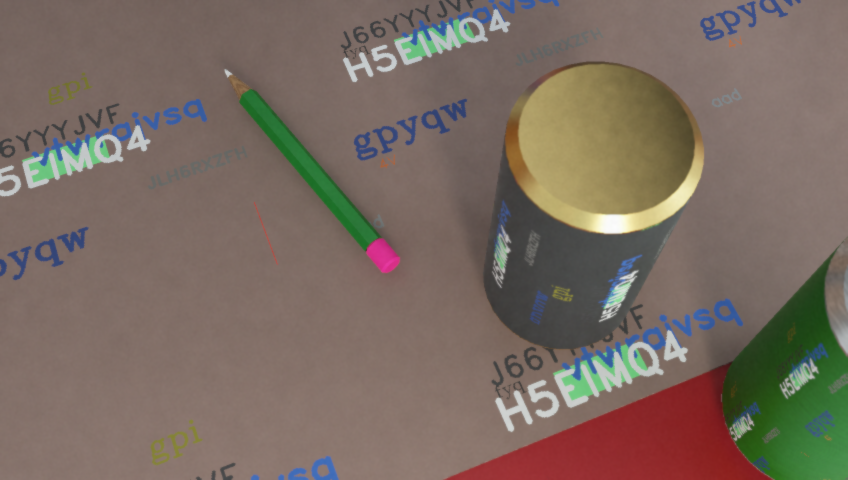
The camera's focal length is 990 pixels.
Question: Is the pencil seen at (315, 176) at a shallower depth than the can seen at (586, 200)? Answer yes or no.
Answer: No

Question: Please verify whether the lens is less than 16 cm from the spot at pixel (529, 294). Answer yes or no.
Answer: No

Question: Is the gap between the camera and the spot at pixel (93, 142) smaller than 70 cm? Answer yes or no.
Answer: Yes

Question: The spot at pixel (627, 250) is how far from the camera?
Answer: ~32.8 cm

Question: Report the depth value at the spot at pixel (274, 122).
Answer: ~45.7 cm

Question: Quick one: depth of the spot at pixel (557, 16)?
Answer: ~49.6 cm

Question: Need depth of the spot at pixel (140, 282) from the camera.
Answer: ~43.2 cm

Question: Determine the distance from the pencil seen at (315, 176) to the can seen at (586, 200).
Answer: ~16.6 cm

